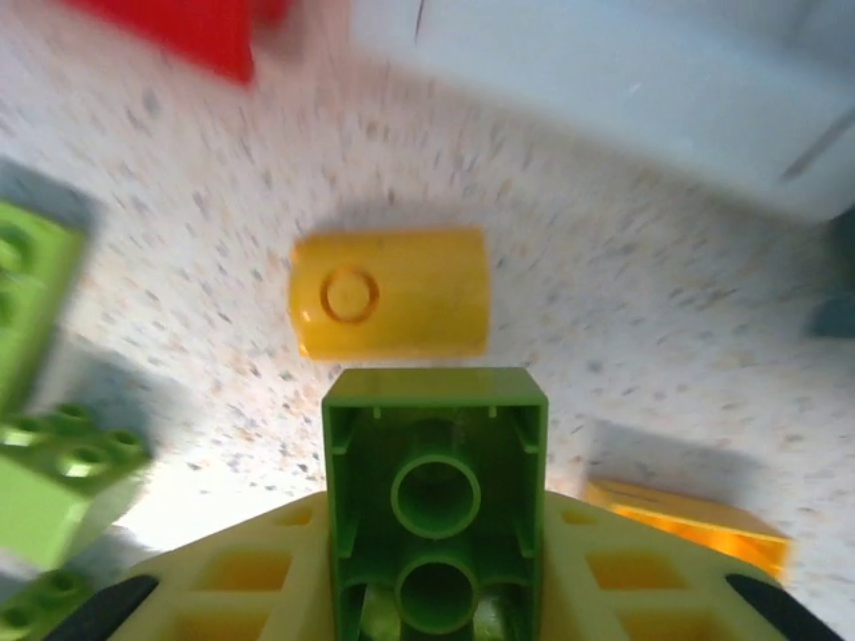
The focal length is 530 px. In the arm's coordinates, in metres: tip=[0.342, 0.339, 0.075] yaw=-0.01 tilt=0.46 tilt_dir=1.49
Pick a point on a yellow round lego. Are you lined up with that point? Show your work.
Yellow round lego: pixel (390, 293)
Where the gripper would land: (437, 520)
Error right in the image: about -0.008 m
Error up in the image: about 0.042 m
Image right, in the arm's axes = (cos(yaw), sin(yaw)) = (cos(-0.01), sin(-0.01)) = (1.000, -0.010)
Image up, in the arm's axes = (-sin(yaw), cos(yaw)) = (0.010, 1.000)
Move = error right * image right + error up * image up = -0.008 * (1.000, -0.010) + 0.042 * (0.010, 1.000) = (-0.008, 0.042) m
Target = tip + move = (0.342, 0.339) + (-0.008, 0.042) = (0.334, 0.381) m
Distance to move = sqrt((-0.008)^2 + 0.042^2) = 0.043 m
Lined up (within 0.02 m)? 0.043 >= 0.02, so no
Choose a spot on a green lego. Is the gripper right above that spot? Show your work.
Green lego: pixel (434, 468)
Where the gripper would land: (437, 520)
Error right in the image: about 0.000 m
Error up in the image: about 0.013 m
Image right, in the arm's axes = (cos(yaw), sin(yaw)) = (cos(-0.01), sin(-0.01)) = (1.000, -0.010)
Image up, in the arm's axes = (-sin(yaw), cos(yaw)) = (0.010, 1.000)
Move = error right * image right + error up * image up = 0.000 * (1.000, -0.010) + 0.013 * (0.010, 1.000) = (0.000, 0.013) m
Target = tip + move = (0.342, 0.339) + (0.000, 0.013) = (0.342, 0.352) m
Distance to move = sqrt(0.000^2 + 0.013^2) = 0.013 m
Lined up (within 0.02 m)? 0.013 < 0.02, so yes
